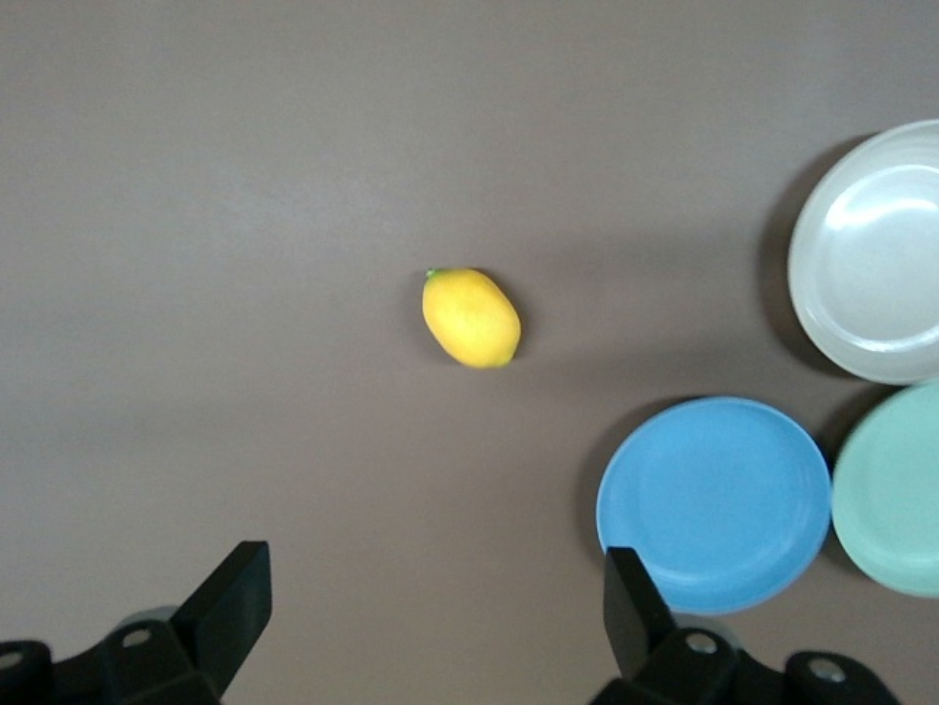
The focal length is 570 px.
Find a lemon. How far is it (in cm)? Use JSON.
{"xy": [474, 322], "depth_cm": 41.7}
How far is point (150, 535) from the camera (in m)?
0.526
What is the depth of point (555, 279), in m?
0.468
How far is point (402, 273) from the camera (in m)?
0.471
